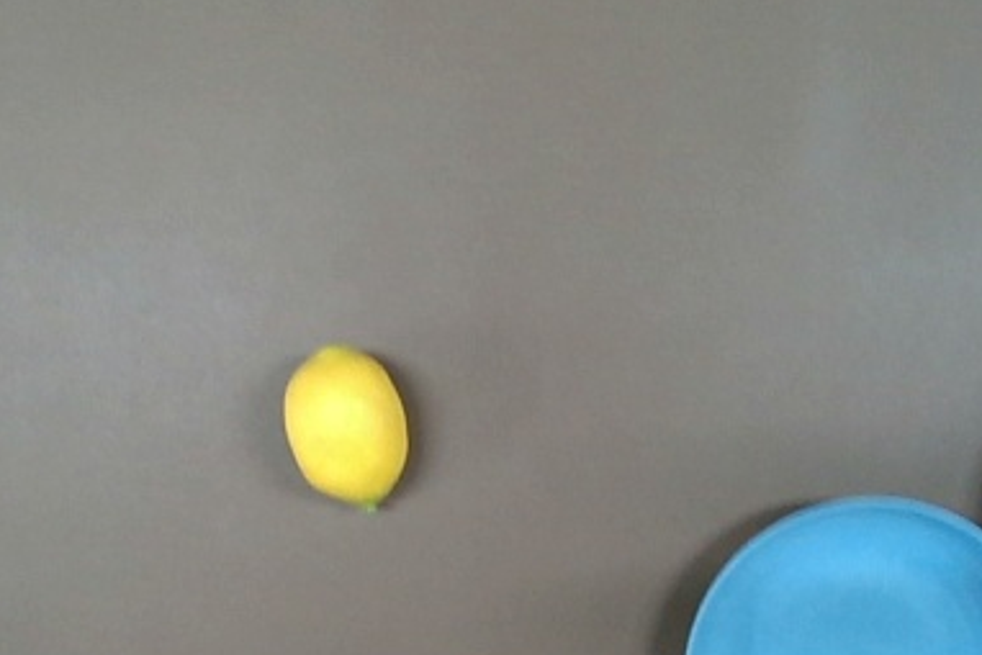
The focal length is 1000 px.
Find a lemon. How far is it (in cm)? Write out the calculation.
Position in the image: (343, 409)
Endpoints: (347, 348), (347, 502)
Size in the image = 502 - 348 = 154 px
Actual size ≈ 8.3 cm
Depth = focal length × actual size / size in the image = 1000 × 8.3 / 154 = 53.9 cm
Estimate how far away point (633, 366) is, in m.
0.558
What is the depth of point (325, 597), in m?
0.579
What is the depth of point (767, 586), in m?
0.540
